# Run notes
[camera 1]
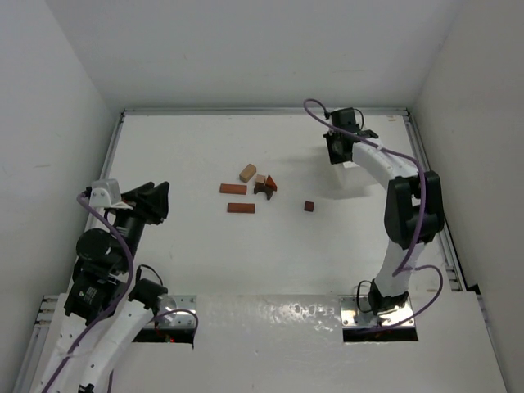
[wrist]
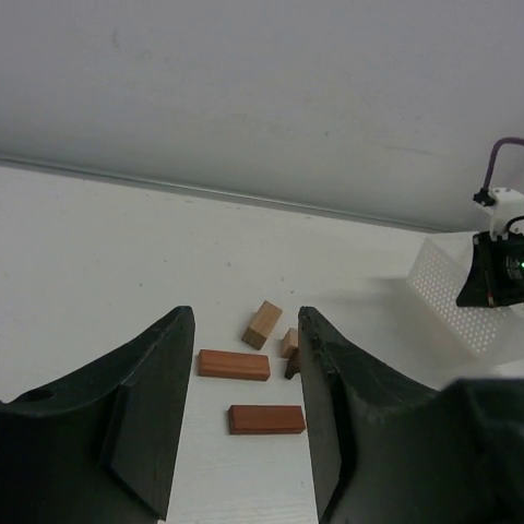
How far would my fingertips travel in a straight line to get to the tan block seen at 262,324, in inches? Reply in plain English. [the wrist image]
The tan block seen at 262,324 is 16.2 inches away.
